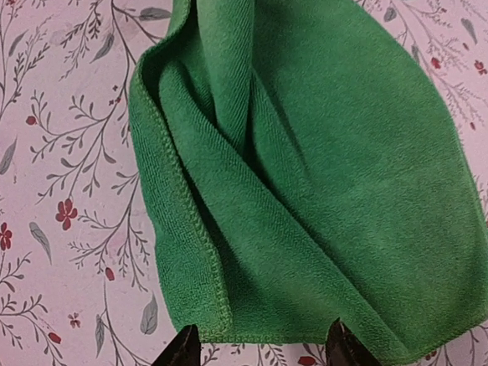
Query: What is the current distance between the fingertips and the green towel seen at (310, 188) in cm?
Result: 8.8 cm
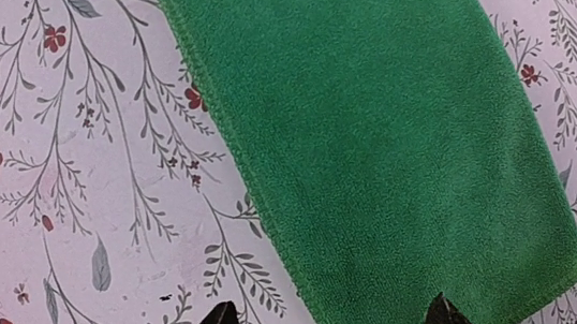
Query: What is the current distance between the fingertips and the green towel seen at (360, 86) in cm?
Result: 10.2 cm
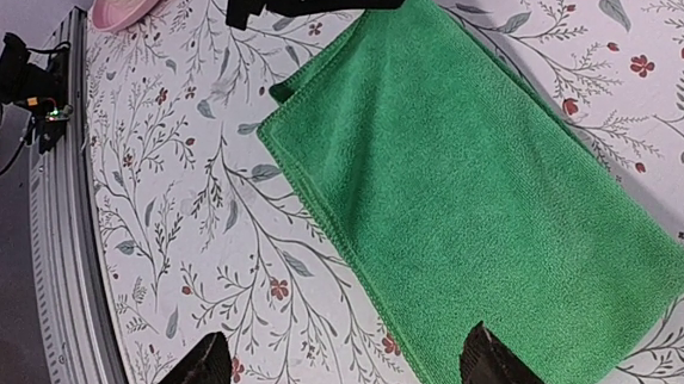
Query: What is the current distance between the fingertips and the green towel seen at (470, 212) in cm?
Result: 14.4 cm
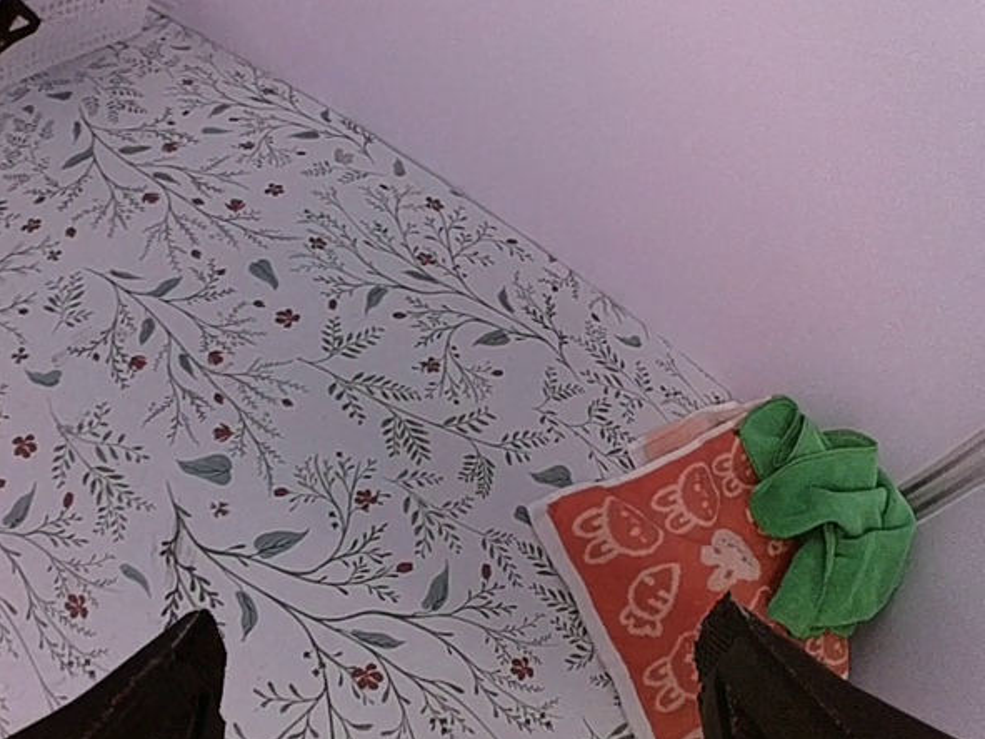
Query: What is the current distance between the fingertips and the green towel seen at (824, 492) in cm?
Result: 41.7 cm
